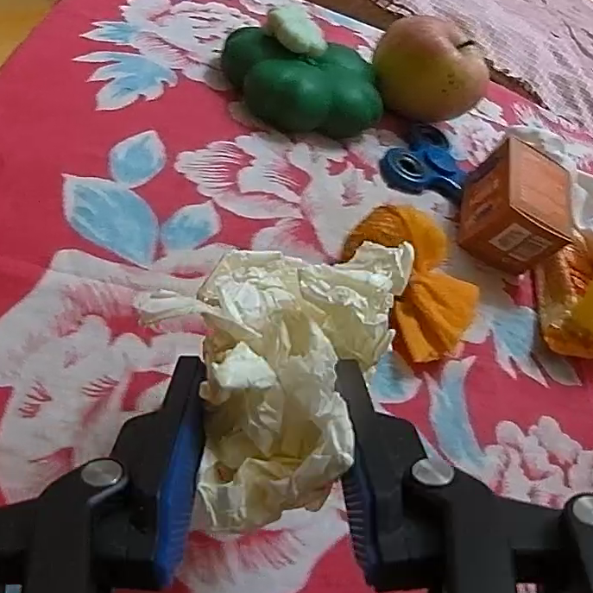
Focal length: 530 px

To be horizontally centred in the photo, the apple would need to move left.
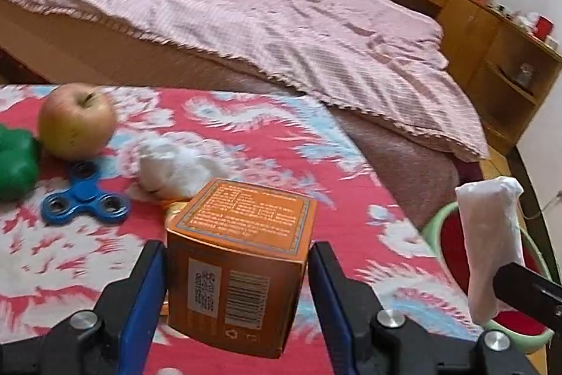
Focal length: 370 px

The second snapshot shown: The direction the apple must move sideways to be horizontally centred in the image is right.
